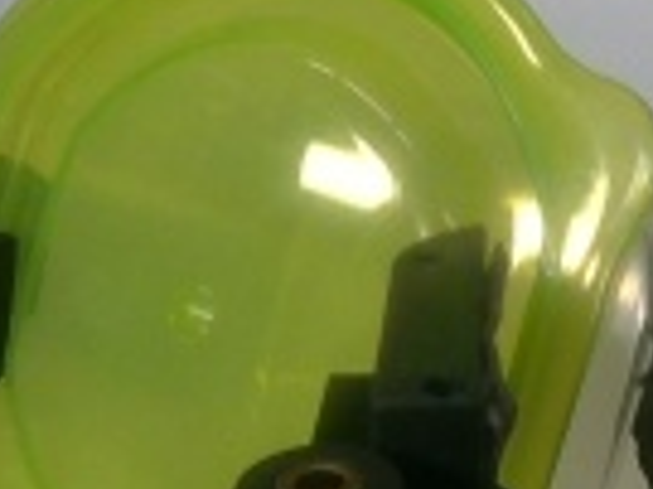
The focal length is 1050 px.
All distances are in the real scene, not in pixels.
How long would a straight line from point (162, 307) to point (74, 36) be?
Approx. 1.5 inches
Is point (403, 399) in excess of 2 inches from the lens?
Yes
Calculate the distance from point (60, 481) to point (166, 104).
Approx. 2.1 inches
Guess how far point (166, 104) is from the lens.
Approx. 5.7 inches
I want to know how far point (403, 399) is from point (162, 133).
Approx. 3.1 inches
